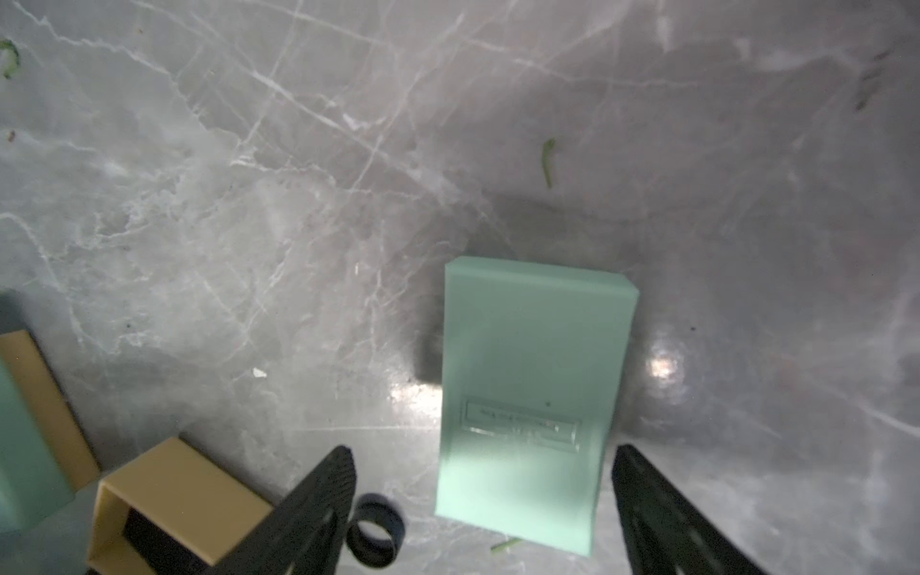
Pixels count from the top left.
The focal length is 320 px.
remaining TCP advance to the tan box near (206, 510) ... 0.015 metres
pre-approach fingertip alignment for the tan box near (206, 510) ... Left 0.110 metres; down 0.048 metres
